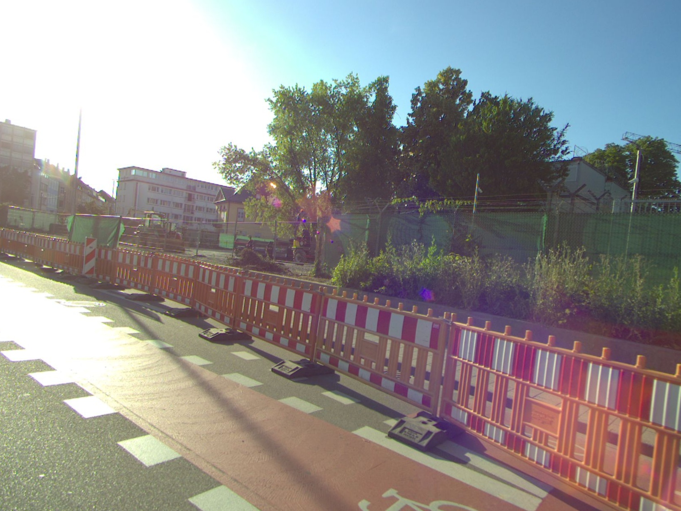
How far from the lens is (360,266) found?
10199mm

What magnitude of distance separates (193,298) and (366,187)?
32928 mm

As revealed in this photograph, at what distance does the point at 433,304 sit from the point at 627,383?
3647mm

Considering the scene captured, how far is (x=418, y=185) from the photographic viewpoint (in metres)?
34.5

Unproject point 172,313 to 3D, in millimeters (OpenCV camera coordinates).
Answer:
(-3426, 1136, 8747)

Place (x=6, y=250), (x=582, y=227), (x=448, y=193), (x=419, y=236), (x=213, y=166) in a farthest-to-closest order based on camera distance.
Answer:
1. (x=213, y=166)
2. (x=448, y=193)
3. (x=6, y=250)
4. (x=419, y=236)
5. (x=582, y=227)

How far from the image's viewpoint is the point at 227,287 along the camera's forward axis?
7.69 m

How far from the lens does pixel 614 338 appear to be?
19.8ft

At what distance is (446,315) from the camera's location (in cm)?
811

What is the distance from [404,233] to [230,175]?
34692 mm

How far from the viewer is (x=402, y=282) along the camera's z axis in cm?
911

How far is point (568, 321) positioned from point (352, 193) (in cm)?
3384

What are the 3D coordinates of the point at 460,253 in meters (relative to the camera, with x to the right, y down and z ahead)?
(3.03, -0.06, 10.45)

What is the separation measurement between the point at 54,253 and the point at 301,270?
8.62 metres

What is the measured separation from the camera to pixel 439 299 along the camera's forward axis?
343 inches

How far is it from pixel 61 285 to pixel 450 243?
10504 mm

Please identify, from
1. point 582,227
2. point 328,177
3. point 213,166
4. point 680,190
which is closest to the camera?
point 680,190

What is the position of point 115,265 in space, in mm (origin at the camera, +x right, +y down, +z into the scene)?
(-6254, 263, 12016)

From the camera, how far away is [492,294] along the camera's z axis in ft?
25.6

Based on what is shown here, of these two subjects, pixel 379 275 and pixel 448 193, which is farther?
pixel 448 193

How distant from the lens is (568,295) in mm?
6646

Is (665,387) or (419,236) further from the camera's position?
(419,236)

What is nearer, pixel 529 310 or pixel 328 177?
pixel 529 310
